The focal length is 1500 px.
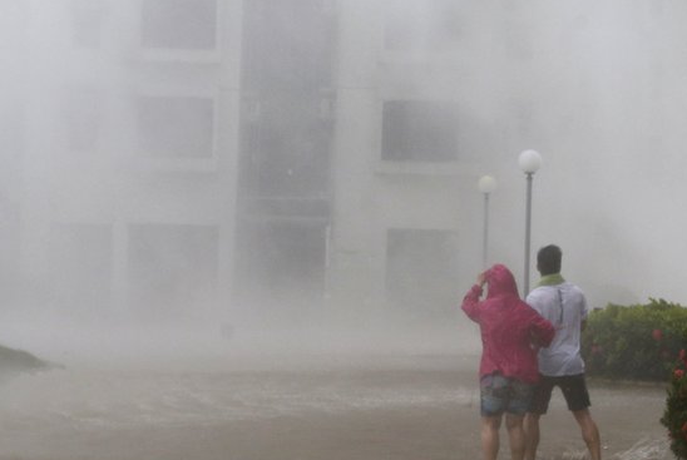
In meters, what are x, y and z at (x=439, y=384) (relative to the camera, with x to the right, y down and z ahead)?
(0.87, 1.40, 13.75)

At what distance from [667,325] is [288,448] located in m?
5.05

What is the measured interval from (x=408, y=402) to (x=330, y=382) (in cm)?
217

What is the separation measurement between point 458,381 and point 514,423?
6.55 metres

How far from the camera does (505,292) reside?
7.45 m

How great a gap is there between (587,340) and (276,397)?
290cm

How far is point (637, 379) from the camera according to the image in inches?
508

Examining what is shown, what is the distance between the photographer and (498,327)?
7.40 m

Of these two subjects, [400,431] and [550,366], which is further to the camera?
[400,431]

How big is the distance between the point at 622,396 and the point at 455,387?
5.94 feet

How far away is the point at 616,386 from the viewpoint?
12.8 m

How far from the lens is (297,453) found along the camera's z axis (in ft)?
28.2

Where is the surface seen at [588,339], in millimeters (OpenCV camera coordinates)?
(2151, 956, 13308)

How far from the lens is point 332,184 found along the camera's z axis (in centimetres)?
2702

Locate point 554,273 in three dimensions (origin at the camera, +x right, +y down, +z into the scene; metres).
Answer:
(1.08, 0.22, 7.76)

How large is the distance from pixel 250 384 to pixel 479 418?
11.7ft

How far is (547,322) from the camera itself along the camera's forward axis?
7.43 metres

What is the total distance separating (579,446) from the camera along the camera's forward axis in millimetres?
8911

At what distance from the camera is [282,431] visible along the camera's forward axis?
31.7 feet
